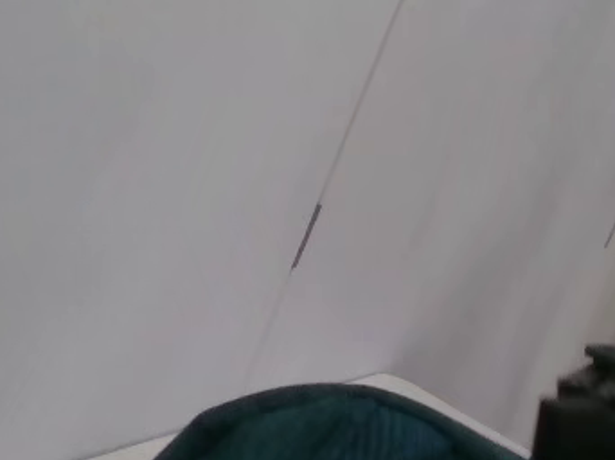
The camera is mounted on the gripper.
the spot at column 482, row 324 depth (from camera) = 104 centimetres
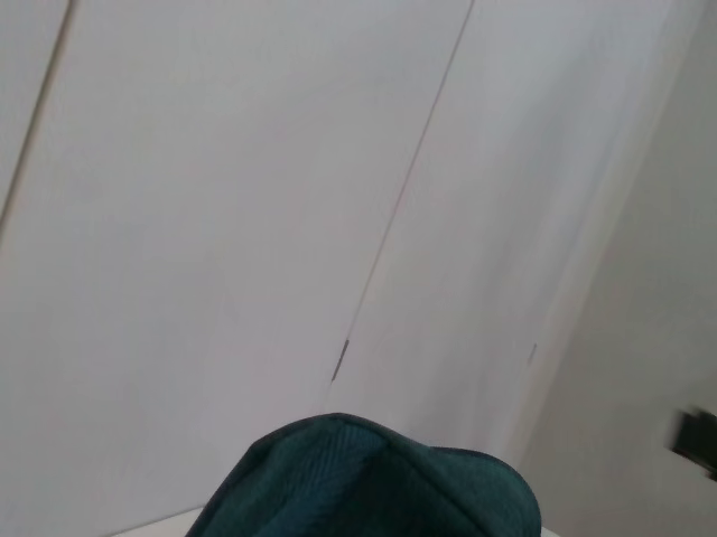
the spot at column 164, row 73 depth (from camera) = 36 centimetres
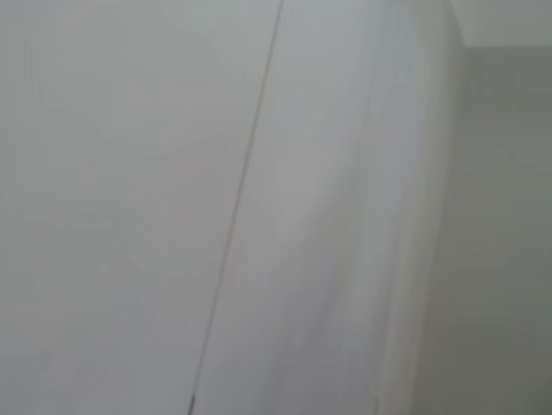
the spot at column 444, row 67 depth (from camera) = 156 centimetres
